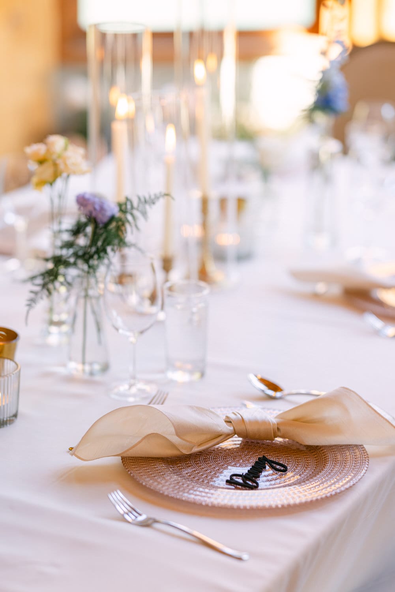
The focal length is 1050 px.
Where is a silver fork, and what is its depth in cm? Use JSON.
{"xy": [150, 519], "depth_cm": 115.2}
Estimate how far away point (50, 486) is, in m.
1.223
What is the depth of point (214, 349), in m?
1.631
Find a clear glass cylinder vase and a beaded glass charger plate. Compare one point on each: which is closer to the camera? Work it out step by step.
Clear glass cylinder vase: at (60, 288), depth ≈ 163.8 cm
Beaded glass charger plate: at (239, 459), depth ≈ 126.1 cm
Comparison: 126.1 < 163.8
Closer to the camera: beaded glass charger plate
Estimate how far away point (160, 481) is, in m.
1.205
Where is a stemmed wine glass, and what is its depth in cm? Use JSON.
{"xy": [132, 310], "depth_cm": 143.1}
